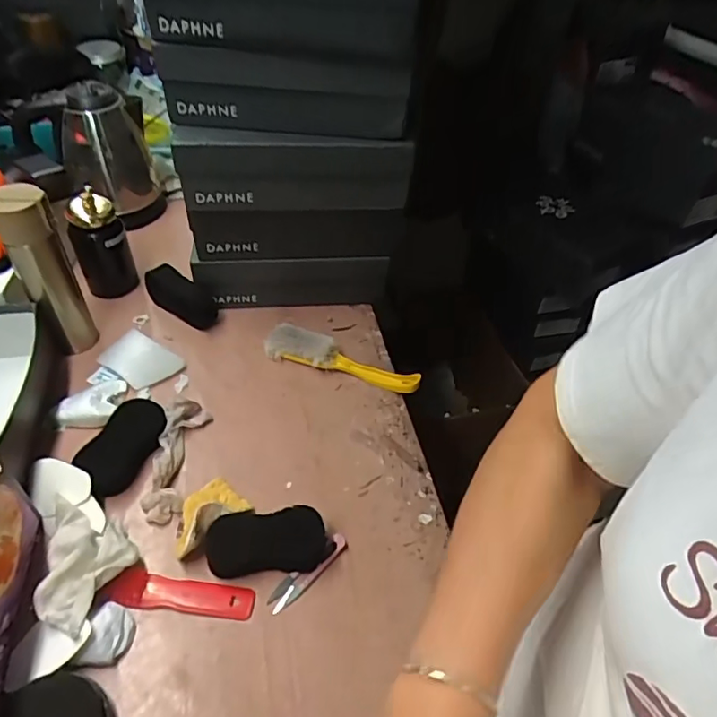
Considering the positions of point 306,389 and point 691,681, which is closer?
point 691,681

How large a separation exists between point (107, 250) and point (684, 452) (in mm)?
799

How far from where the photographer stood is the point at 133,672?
530 millimetres

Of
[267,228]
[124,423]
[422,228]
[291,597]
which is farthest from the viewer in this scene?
[422,228]

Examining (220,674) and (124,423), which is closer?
(220,674)

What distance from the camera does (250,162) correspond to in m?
0.672

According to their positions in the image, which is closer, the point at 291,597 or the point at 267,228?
the point at 291,597

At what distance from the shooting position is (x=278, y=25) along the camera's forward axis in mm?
599

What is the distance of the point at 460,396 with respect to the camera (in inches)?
60.08

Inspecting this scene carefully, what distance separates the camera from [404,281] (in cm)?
112.9

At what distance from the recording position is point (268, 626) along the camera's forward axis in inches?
22.14

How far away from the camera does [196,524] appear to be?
595mm

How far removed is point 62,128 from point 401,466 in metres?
0.726

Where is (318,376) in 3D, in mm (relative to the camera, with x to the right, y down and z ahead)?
(-57, 26, 786)

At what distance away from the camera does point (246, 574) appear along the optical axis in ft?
1.945

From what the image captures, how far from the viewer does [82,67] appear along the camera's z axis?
99.3 cm

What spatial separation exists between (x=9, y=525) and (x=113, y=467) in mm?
127

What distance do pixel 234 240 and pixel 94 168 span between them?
1.075ft

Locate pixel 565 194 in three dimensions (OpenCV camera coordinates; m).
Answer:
(0.389, -0.310, 1.041)

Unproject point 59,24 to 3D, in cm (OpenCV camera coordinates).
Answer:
(-58.3, -65.1, 107.8)

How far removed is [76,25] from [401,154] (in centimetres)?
80.6

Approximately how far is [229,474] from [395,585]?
0.767ft

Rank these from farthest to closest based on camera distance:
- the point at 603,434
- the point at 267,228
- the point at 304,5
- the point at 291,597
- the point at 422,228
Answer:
1. the point at 422,228
2. the point at 267,228
3. the point at 291,597
4. the point at 304,5
5. the point at 603,434
